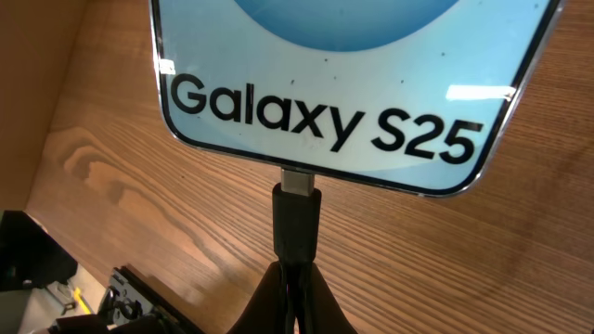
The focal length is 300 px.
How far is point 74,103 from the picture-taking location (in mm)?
651

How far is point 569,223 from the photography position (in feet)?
0.815

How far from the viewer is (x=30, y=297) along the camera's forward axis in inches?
92.66

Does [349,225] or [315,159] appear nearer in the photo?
[315,159]

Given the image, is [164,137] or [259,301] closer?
[259,301]

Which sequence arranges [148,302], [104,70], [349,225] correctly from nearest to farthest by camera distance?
[349,225] → [148,302] → [104,70]

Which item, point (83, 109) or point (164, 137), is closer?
point (164, 137)

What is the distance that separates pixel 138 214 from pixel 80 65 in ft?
1.318

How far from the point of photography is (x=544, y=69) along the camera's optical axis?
27.0cm

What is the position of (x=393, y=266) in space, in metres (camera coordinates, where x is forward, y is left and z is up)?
(0.308, -0.103, -0.103)

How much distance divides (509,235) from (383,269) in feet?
0.388

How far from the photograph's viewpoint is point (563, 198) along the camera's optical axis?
252 mm

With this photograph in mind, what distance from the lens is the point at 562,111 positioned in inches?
10.22

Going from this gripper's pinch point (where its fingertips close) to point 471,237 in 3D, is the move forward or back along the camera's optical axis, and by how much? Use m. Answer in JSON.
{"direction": "forward", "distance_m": 0.185}

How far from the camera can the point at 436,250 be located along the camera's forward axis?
0.957ft

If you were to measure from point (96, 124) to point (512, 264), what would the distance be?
2.303 feet

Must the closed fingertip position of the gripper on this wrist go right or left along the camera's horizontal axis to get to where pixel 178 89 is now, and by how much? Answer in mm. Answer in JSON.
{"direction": "left", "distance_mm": 24}

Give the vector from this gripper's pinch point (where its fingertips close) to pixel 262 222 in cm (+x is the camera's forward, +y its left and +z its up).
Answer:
(29.5, 4.1, -3.7)

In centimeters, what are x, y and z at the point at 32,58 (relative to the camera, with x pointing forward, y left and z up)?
(63.0, 55.1, 22.7)

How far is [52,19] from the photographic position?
2.083ft

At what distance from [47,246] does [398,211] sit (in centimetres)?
255.3

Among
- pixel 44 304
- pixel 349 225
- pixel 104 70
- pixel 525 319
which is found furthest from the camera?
pixel 44 304

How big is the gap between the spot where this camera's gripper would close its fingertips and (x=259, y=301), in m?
0.029

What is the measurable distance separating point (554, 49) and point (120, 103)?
2.104ft

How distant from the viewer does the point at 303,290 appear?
74mm

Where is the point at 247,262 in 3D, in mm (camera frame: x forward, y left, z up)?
(393, 61, -125)

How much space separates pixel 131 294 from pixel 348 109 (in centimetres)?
51.0
